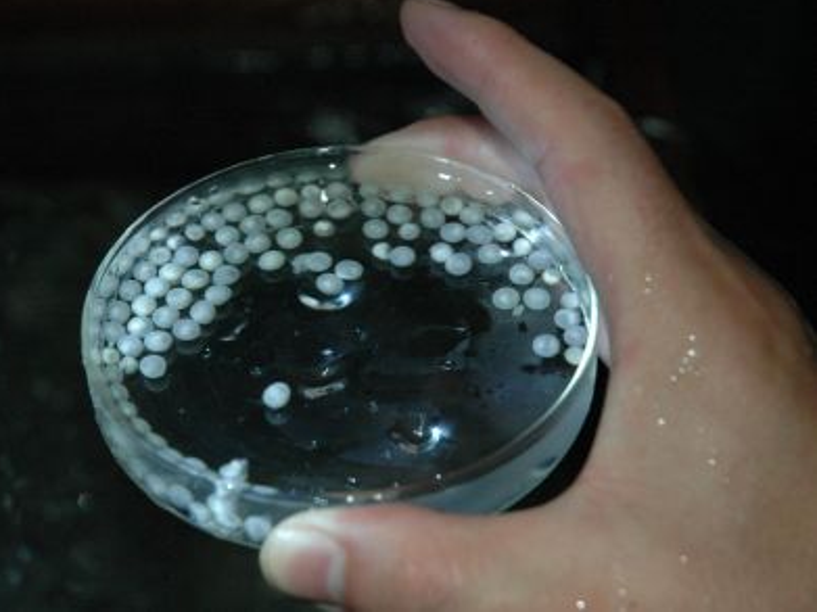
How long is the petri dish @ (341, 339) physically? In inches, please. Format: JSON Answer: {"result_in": 3.7}
